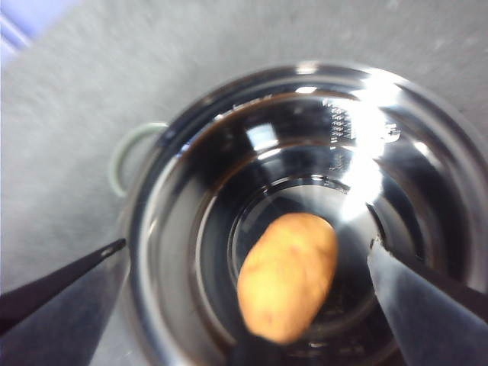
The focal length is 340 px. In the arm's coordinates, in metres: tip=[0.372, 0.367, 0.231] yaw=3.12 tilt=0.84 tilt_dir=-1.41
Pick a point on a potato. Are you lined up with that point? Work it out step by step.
Potato: pixel (289, 275)
Where the gripper would land if it went straight down: (278, 287)
Gap right in the image ≈ 0.007 m
Gap up in the image ≈ 0.007 m
Image right, in the arm's axes = (cos(yaw), sin(yaw)) = (cos(3.12), sin(3.12)) = (-1.000, 0.022)
Image up, in the arm's axes = (-sin(yaw), cos(yaw)) = (-0.022, -1.000)
Move = gap right * image right + gap up * image up = 0.007 * (-1.000, 0.022) + 0.007 * (-0.022, -1.000) = (-0.007, -0.007) m
New position = tip + move = (0.372, 0.367) + (-0.007, -0.007) = (0.365, 0.360) m
Length of the move = sqrt((-0.007)^2 + (-0.007)^2) = 0.010 m
Lined up (within 0.02 m)? 0.010 < 0.02, so yes
